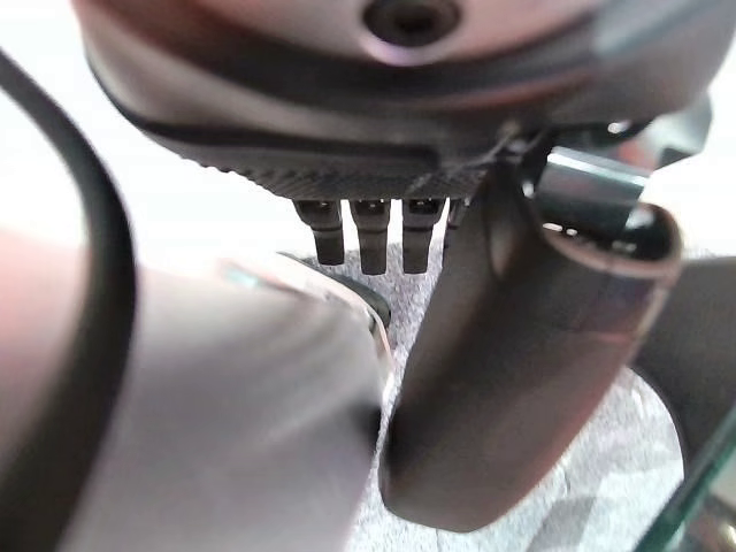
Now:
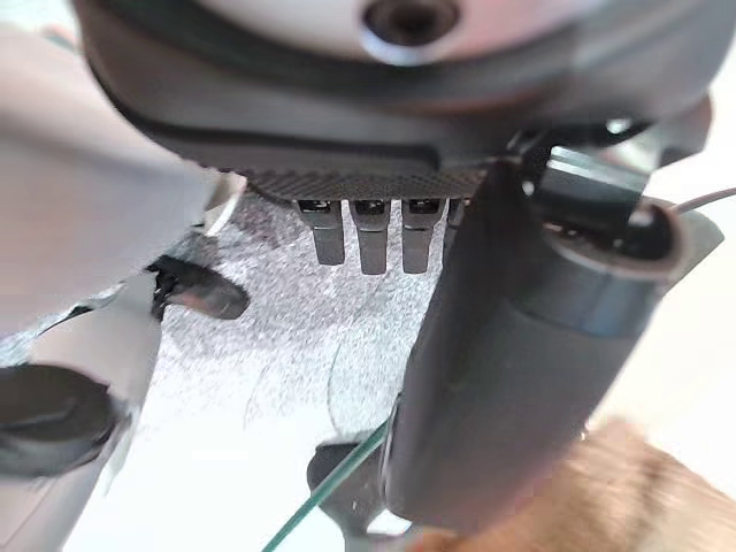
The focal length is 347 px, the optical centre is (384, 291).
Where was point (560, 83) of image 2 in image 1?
on the gripper
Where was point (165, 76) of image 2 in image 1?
on the gripper
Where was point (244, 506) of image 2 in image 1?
out of view
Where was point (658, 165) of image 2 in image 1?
on the gripper
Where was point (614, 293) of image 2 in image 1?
on the gripper
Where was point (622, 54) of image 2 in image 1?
on the gripper
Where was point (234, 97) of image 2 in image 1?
on the gripper
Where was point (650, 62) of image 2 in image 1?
on the gripper
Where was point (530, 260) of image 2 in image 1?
on the gripper
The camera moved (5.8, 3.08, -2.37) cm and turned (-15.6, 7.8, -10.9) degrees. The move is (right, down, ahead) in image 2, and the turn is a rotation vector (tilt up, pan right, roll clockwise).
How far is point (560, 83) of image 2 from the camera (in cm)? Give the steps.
In image 1: it moves with the camera, so can't triangulate
Estimated depth ≈ 4.4 cm
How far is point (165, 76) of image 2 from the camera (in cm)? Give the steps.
In image 1: it moves with the camera, so can't triangulate
Estimated depth ≈ 4.6 cm
